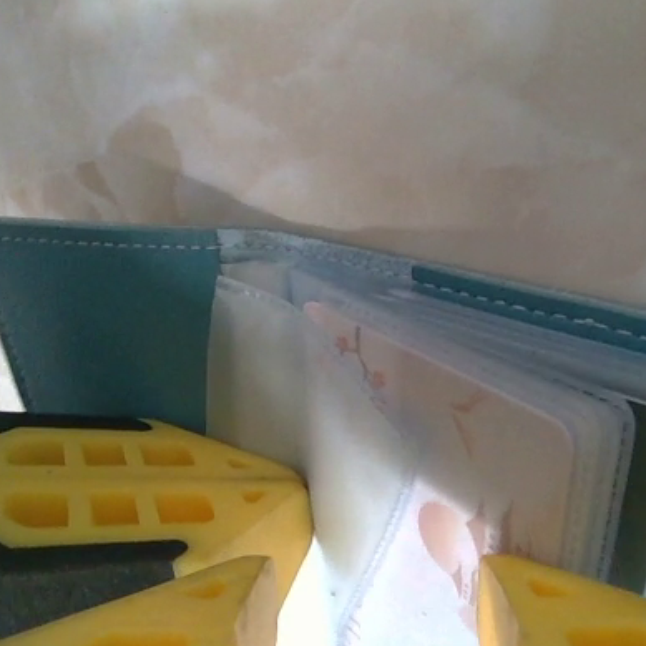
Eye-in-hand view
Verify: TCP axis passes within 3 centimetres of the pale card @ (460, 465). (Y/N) Y
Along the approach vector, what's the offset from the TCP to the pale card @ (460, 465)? 0.8 centimetres
